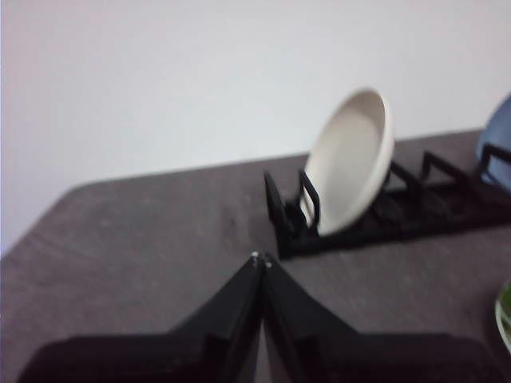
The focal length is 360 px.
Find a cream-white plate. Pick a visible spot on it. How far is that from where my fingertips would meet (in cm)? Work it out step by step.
Where the fingertips would meet: pixel (261, 265), depth ~ 13.3 cm
Cream-white plate: pixel (351, 163), depth ~ 48.4 cm
Ahead = object depth - fingertip depth = 48.4 - 13.3 = 35.1 cm
Right of the fingertips ~ 12.0 cm
Down from the fingertips ~ -6.4 cm
Total distance = sqrt(ahead**2 + right**2 + down**2) = sqrt(35.1**2 + 12.0**2 + (-6.4)**2) = 37.6 cm
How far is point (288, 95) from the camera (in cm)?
76.7
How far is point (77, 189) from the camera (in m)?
0.764
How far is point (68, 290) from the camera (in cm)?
44.9
